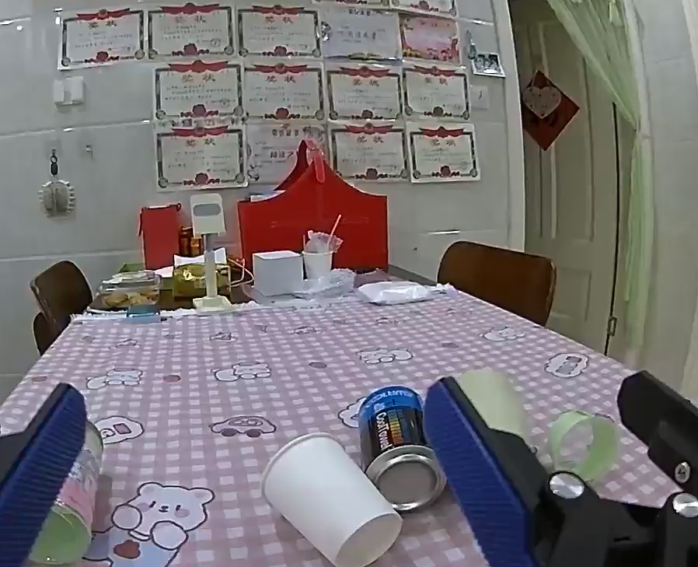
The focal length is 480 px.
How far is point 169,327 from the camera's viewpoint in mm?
822

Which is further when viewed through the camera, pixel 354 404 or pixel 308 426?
pixel 354 404

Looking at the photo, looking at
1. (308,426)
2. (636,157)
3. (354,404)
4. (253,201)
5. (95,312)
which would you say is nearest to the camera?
(308,426)

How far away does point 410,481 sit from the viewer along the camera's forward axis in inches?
13.40

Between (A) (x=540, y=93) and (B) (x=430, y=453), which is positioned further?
(A) (x=540, y=93)

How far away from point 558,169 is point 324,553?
2479mm

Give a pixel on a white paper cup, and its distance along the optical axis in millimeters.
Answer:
(331, 500), 292 millimeters

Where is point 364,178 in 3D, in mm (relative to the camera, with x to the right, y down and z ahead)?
(54, -338, 1537)

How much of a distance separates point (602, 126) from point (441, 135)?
1139 mm

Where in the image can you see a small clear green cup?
(584, 442)

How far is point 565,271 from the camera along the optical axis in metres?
2.414

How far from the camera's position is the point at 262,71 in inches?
53.88

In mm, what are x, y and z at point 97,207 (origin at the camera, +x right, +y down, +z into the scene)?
(-749, -228, 1285)

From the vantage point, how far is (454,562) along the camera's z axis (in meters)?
0.291

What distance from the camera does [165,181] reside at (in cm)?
133.9

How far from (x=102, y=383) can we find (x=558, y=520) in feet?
2.012

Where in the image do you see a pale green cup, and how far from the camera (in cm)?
(494,399), 39.5 cm

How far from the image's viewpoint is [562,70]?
2.185 m

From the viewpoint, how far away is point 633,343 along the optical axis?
214.5cm

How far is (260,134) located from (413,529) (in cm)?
129.2
